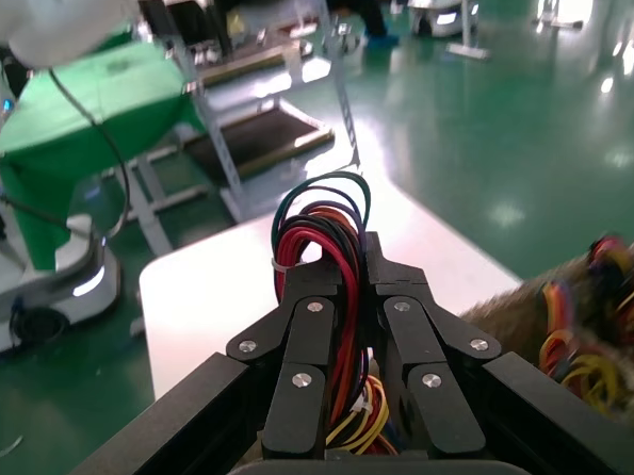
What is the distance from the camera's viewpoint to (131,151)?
4.629 ft

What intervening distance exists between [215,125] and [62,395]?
120.3 cm

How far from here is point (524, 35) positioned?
11.788 feet

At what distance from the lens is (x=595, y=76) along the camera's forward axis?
2.793 m

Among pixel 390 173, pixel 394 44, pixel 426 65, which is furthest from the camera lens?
pixel 394 44

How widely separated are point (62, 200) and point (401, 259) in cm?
114.7

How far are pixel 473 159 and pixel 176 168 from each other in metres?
1.948

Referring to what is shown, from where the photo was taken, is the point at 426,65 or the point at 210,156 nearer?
the point at 210,156

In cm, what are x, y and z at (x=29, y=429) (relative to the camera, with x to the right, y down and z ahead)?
(-104.6, 70.0, 167.8)

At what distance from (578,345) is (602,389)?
2.9 cm

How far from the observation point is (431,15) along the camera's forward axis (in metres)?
3.970

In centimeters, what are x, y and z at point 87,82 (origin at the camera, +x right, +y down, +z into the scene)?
(-84.6, -57.3, 171.7)

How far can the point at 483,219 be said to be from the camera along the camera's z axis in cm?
192.1

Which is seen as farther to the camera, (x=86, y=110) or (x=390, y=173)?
(x=390, y=173)

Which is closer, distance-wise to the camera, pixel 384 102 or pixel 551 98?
pixel 551 98

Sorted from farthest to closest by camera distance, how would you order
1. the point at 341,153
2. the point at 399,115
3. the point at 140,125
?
the point at 399,115 → the point at 341,153 → the point at 140,125

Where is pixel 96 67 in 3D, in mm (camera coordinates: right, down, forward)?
(-901, -695, 1899)

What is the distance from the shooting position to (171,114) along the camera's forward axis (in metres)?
1.397

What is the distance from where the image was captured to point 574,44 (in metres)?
3.285

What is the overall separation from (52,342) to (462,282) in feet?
6.403

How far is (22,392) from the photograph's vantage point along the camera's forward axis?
6.045 feet

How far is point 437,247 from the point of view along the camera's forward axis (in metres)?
0.830

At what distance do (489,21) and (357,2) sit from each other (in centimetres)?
117.0
